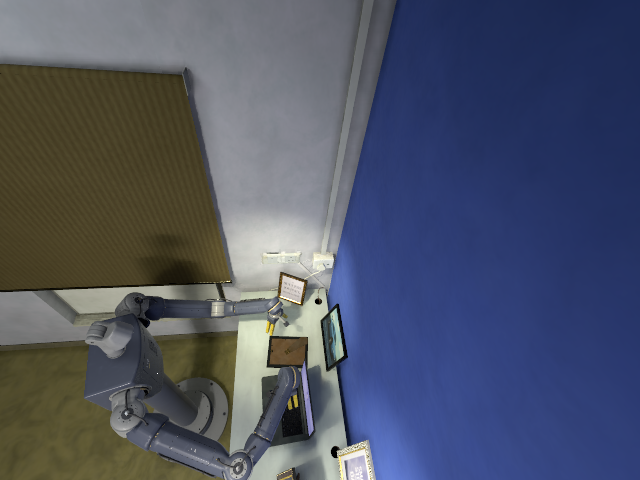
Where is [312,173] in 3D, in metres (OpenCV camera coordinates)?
(-0.035, -0.310, 1.364)

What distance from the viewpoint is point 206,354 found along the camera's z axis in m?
2.482

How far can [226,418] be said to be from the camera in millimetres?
2160

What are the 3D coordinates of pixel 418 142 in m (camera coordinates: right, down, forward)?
(0.263, -0.261, 0.781)

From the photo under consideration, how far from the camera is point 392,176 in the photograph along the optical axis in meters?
0.958

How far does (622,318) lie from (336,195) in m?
1.196

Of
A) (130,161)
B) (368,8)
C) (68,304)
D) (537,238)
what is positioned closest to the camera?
(537,238)

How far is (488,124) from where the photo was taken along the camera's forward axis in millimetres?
525

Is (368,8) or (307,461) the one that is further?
(307,461)

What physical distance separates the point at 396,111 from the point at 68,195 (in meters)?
1.371

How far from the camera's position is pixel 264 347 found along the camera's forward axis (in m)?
1.829

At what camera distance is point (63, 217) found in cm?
133.4

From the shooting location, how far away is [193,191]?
130.4 cm

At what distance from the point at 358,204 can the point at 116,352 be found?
1150mm

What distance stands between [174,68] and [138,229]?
0.811 m

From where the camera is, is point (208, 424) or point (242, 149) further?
point (208, 424)

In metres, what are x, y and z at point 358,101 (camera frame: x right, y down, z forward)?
(0.149, -0.535, 1.128)

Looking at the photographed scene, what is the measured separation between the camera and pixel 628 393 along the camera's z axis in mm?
323

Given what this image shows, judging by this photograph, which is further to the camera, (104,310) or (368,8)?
(104,310)

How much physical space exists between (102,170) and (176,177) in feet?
0.900

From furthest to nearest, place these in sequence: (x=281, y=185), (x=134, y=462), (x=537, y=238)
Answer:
(x=134, y=462) > (x=281, y=185) > (x=537, y=238)

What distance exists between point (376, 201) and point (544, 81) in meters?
0.710

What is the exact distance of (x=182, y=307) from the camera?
150.8 cm
